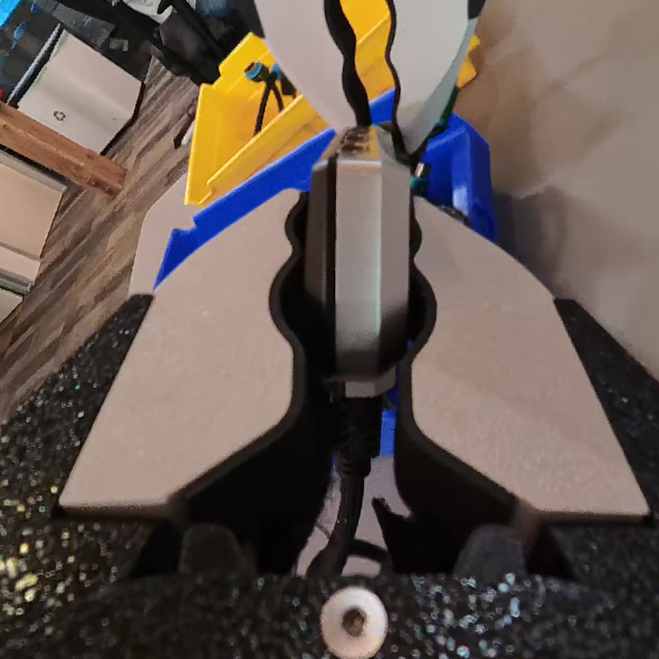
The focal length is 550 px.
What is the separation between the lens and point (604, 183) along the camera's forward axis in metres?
0.32

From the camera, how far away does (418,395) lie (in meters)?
0.08

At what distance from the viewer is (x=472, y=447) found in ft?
0.24

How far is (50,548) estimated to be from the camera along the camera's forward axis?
0.212ft

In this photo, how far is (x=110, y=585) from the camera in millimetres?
61

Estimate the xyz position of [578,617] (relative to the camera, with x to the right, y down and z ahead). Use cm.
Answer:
(2.3, 2.5, 5.4)

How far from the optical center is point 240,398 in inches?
3.11

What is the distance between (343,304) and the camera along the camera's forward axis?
0.299 ft

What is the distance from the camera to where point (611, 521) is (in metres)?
0.07

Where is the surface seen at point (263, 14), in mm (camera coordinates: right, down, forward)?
(-20, -96, 153)

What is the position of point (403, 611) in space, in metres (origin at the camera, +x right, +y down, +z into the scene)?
(0.007, 0.025, 0.055)

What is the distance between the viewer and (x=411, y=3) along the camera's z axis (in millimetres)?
143
